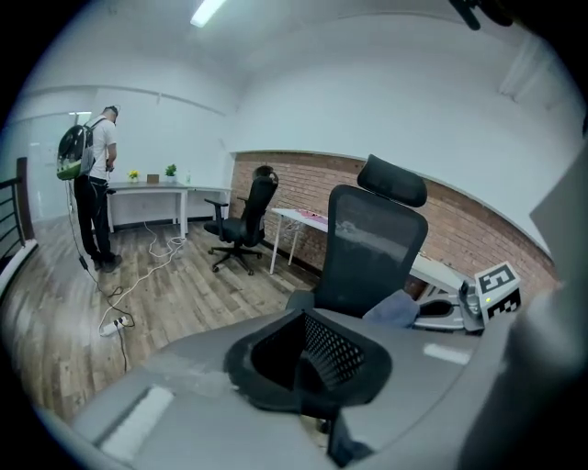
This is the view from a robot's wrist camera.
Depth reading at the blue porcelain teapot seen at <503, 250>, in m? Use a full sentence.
I can't tell, because I don't see any blue porcelain teapot.
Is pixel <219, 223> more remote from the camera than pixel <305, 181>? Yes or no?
No
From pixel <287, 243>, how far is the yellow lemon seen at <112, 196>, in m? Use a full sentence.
This photo doesn't show any yellow lemon.
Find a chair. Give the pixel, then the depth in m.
<368, 248>, 0.55 meters
